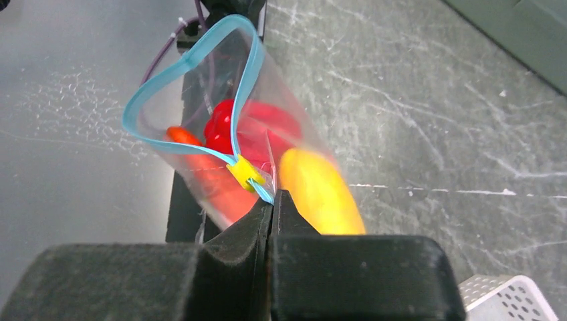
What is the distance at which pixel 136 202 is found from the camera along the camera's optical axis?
438 millimetres

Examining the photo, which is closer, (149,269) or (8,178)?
(149,269)

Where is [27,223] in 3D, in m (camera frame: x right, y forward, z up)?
(-0.388, 0.426, -0.096)

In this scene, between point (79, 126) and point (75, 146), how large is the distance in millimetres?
33

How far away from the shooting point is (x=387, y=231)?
0.447m

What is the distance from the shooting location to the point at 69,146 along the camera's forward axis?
0.455m

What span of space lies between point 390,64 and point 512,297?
0.399 metres

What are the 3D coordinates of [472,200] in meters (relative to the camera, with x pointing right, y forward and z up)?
(0.297, 0.466, -0.067)

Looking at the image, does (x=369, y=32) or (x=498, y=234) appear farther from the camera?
(x=369, y=32)

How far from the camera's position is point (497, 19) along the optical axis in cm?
49.8

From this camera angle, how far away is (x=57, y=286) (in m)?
0.031

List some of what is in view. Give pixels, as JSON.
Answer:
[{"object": "zipper", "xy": [245, 174]}]

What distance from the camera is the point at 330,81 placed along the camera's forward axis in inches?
19.89

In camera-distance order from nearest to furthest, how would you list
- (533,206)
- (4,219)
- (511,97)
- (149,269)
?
(149,269) → (4,219) → (533,206) → (511,97)

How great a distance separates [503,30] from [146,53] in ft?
2.054

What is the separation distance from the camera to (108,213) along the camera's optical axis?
43.3cm

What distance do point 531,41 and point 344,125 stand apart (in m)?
0.347

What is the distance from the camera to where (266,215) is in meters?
0.106
